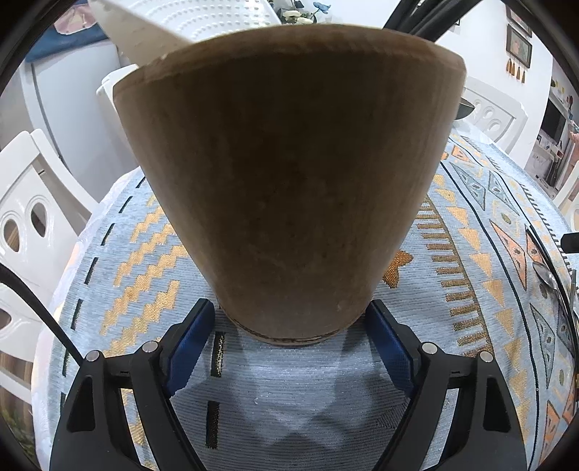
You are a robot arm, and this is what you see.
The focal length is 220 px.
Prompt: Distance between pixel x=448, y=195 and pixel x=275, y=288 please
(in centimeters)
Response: 21.5 cm

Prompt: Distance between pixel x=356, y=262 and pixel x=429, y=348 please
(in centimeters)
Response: 4.7 cm

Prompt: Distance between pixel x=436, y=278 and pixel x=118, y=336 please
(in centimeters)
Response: 21.6 cm

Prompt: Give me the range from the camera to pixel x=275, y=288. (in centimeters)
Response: 6.5 cm

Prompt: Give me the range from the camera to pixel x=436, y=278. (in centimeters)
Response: 12.7 cm

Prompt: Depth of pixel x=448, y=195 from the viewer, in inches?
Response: 7.2 in

